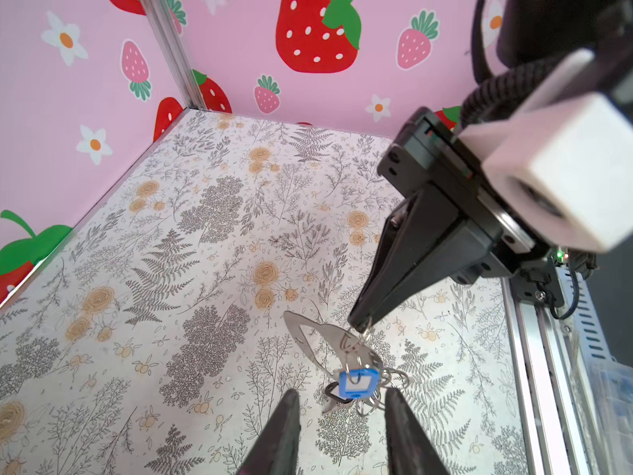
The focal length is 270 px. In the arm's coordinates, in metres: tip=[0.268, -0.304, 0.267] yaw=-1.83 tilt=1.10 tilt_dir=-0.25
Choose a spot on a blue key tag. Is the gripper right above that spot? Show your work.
Blue key tag: at (357, 386)
Going straight down, the gripper lands at: (349, 440)
Offset right in the image ≈ 0.007 m
Offset up in the image ≈ 0.016 m
Image right, in the arm's axes = (cos(yaw), sin(yaw)) = (cos(-1.83), sin(-1.83)) = (-0.256, -0.967)
Image up, in the arm's axes = (-sin(yaw), cos(yaw)) = (0.967, -0.256)
Move = offset right × image right + offset up × image up = 0.007 × (-0.256, -0.967) + 0.016 × (0.967, -0.256) = (0.014, -0.011) m
Goal = tip + move = (0.268, -0.304) + (0.014, -0.011) = (0.282, -0.315) m
Distance to move = √(0.014² + (-0.011)²) = 0.018 m
Lined up (within 0.02 m)? 0.018 < 0.02, so yes
